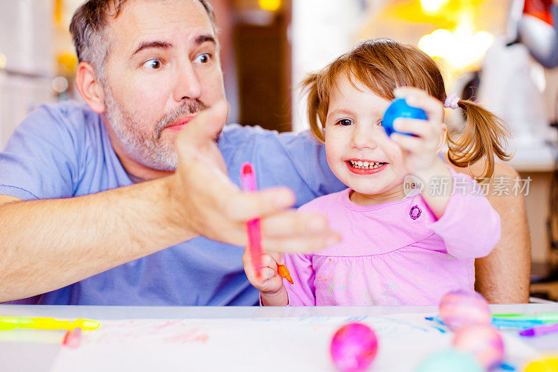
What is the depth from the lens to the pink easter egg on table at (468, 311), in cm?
58.7
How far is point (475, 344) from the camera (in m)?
0.495
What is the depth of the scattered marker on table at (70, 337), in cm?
59.3
